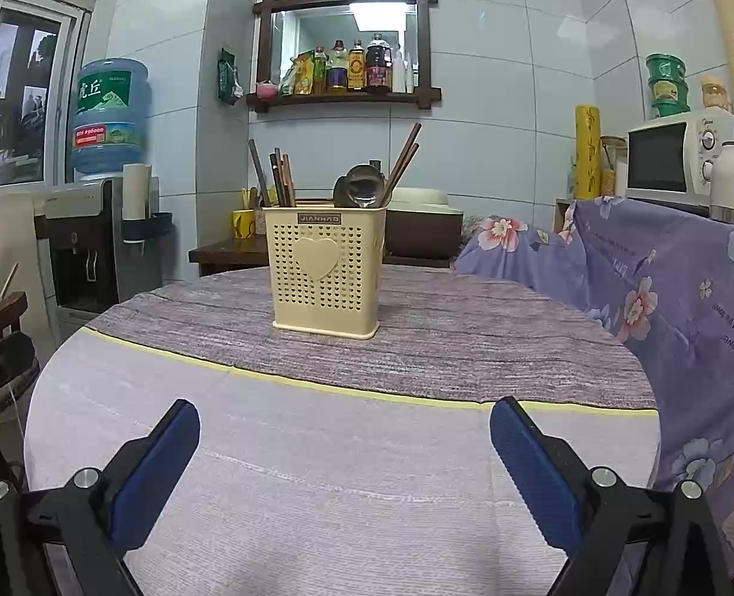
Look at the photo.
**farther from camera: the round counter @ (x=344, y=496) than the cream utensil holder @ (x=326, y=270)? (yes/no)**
No.

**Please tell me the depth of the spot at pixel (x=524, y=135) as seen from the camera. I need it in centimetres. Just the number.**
126.4

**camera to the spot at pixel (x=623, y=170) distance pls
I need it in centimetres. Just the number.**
94.2

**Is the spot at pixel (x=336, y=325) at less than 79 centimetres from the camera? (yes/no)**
Yes.

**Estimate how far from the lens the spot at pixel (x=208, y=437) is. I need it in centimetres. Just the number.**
24.4

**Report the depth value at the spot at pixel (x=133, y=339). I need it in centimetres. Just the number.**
40.0

